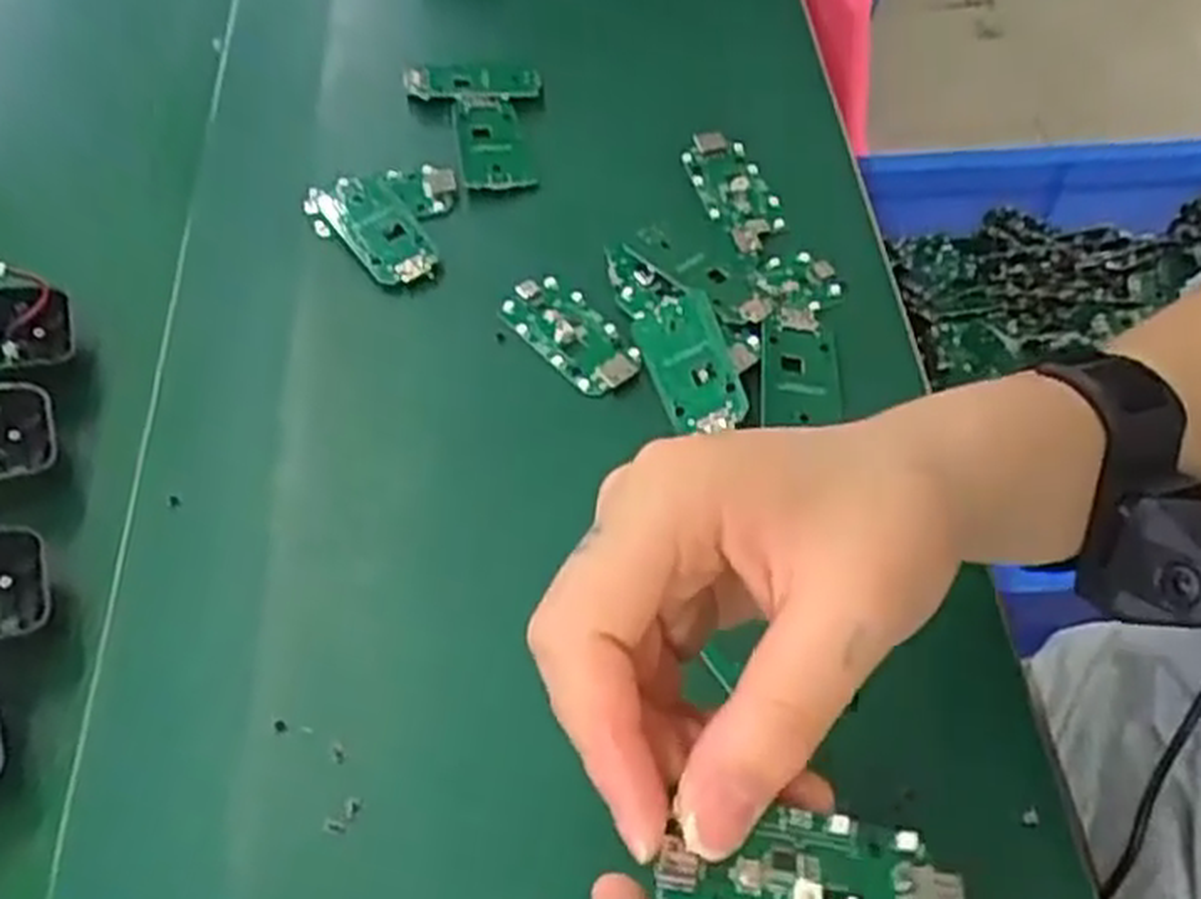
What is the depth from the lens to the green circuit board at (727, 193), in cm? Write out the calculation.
Edge pixels: (694, 134), (764, 241)
True span across the view ≈ 5.6 cm
Span in pixels = sqrt((764 - 694)^2 + (241 - 134)^2) = 128 px
Focal length ≈ 1060 px
Distance = focal length * true span / span in pixels = 1060 * 5.6 / 128 = 46.4 cm
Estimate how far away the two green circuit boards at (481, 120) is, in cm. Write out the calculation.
Edge pixels: (403, 85), (542, 85)
True span across the view ≈ 6.3 cm
Span in pixels = 542 - 403 = 139 px
Distance = focal length * true span / span in pixels = 1060 * 6.3 / 139 = 48.0 cm
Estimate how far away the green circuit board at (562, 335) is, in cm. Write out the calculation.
Edge pixels: (517, 283), (625, 384)
True span across the view ≈ 5.8 cm
Span in pixels = sqrt((625 - 517)^2 + (384 - 283)^2) = 148 px
Distance = focal length * true span / span in pixels = 1060 * 5.8 / 148 = 41.5 cm
